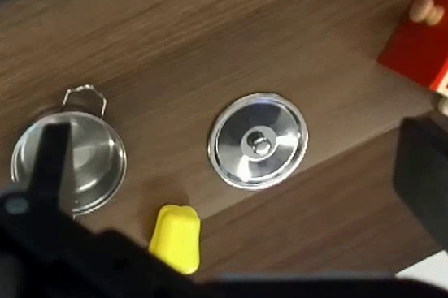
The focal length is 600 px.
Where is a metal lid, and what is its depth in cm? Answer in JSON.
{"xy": [257, 139], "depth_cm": 59.1}
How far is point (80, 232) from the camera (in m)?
0.10
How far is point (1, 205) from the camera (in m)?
0.11
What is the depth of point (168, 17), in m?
0.54
